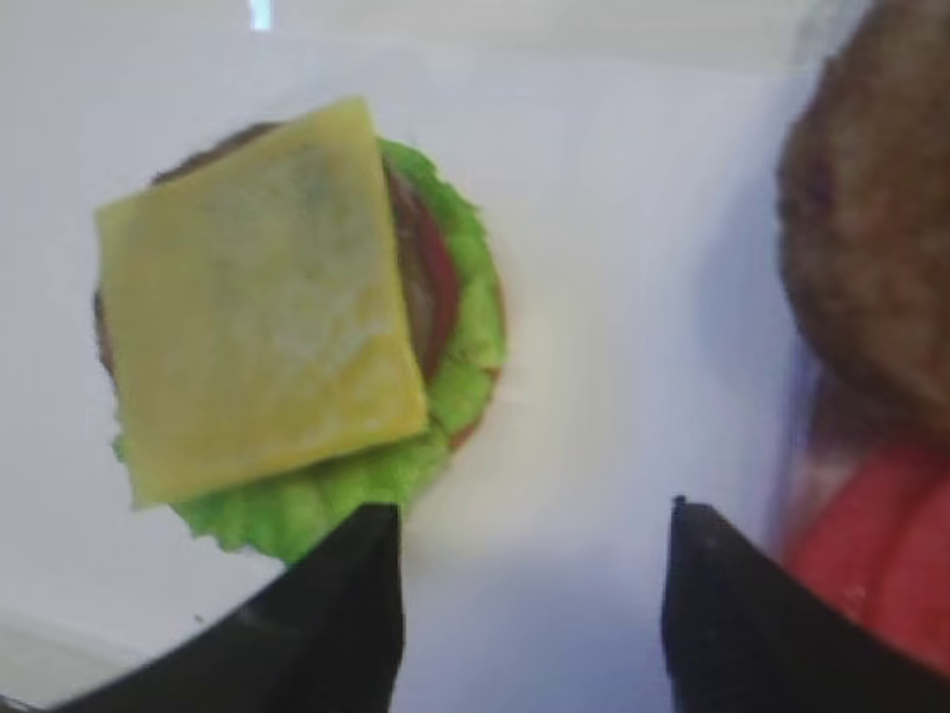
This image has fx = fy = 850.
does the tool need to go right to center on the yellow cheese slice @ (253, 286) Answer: no
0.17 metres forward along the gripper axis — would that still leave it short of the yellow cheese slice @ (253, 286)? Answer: no
